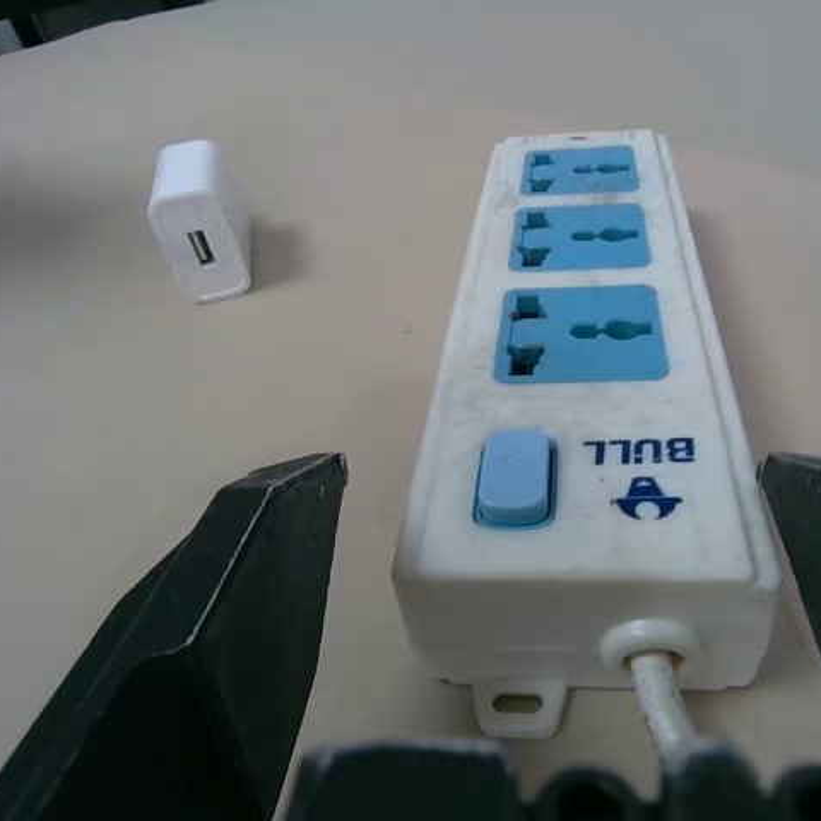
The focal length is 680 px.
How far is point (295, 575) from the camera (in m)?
0.079
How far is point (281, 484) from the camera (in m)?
0.079
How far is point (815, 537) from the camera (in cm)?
8.6
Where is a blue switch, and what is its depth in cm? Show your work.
Position in the image: (513, 476)
Edge pixels: (478, 478), (556, 478)
Size in the image = 556 - 478 = 78 px
Physical size ~ 1.3 cm
Distance = focal length * physical size / size in the image = 680 * 1.3 / 78 = 11.3 cm
